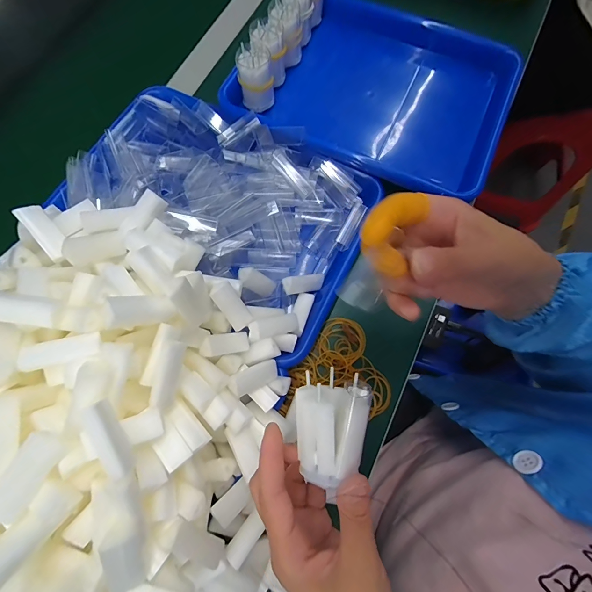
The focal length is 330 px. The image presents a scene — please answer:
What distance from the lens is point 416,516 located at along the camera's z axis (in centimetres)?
30.8

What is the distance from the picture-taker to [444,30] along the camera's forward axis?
0.450 meters

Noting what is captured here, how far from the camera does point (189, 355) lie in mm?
271

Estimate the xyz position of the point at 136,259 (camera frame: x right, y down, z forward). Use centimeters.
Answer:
(-12.3, -2.8, 25.4)

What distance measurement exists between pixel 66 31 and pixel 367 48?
1.817 meters

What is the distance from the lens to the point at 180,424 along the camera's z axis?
233 mm

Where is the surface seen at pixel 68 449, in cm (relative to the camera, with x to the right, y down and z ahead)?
(-13.9, 9.4, 20.2)

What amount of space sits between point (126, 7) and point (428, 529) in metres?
2.166

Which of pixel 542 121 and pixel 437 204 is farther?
pixel 542 121

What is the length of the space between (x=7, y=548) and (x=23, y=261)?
18.9 centimetres

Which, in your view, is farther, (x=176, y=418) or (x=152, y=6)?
(x=152, y=6)

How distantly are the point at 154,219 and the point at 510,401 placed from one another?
42.0 cm

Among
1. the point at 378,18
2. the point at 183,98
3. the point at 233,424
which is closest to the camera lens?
the point at 233,424

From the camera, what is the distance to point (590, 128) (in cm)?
82.0

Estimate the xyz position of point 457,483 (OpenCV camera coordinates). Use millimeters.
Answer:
(146, 170, 300)

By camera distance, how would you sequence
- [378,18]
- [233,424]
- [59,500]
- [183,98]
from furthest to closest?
[378,18] > [183,98] > [233,424] > [59,500]

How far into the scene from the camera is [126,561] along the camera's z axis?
0.635ft

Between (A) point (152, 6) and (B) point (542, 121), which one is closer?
(B) point (542, 121)

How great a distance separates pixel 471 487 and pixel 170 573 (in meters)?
0.243

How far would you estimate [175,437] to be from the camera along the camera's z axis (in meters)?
0.227

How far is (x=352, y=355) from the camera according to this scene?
34.6 cm

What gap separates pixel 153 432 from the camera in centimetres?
21.0

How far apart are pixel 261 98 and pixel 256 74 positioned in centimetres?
3.7
